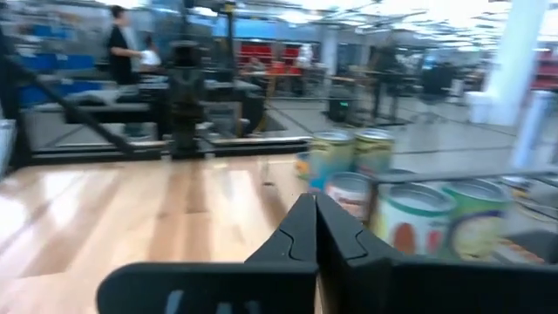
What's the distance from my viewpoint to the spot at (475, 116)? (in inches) 184.3 inches
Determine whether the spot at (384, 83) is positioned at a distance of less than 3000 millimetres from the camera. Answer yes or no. no
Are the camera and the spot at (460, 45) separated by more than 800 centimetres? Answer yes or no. no
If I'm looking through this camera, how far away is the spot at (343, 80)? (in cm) 466.5 centimetres
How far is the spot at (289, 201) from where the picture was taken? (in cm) 46.0 centimetres
